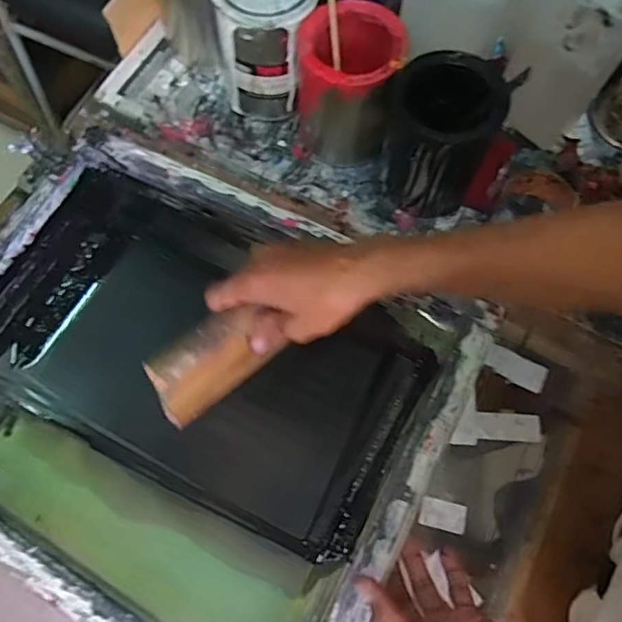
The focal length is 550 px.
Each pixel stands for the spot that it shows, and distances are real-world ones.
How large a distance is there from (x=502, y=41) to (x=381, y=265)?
50.1 centimetres

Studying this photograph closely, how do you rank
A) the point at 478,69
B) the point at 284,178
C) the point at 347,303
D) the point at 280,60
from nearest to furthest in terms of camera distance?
the point at 347,303, the point at 478,69, the point at 280,60, the point at 284,178

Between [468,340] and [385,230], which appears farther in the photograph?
[385,230]

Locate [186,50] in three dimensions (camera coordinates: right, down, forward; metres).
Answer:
(-0.159, -0.333, 0.691)

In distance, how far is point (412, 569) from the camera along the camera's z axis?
461 mm

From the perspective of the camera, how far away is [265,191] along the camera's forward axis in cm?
64.3

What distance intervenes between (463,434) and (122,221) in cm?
43.6

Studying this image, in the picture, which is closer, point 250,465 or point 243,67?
point 250,465

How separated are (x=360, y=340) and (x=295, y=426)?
0.10 m

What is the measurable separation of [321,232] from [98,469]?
1.015ft

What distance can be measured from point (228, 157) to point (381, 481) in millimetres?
408

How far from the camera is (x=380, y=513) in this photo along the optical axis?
450 millimetres

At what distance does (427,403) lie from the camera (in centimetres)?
48.2

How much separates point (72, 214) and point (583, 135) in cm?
62.4

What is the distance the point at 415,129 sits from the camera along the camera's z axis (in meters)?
0.53

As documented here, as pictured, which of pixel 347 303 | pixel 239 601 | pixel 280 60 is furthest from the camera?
pixel 280 60

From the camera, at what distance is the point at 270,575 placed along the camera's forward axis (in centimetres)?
47.2

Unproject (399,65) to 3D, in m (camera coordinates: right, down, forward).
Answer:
(0.087, -0.243, 0.538)

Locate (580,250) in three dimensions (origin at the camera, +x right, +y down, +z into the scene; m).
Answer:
(0.180, -0.041, 0.368)

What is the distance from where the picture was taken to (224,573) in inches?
18.69

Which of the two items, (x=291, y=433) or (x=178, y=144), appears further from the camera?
(x=178, y=144)

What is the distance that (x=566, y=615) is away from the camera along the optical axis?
0.48m

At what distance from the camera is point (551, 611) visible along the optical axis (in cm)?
48.4
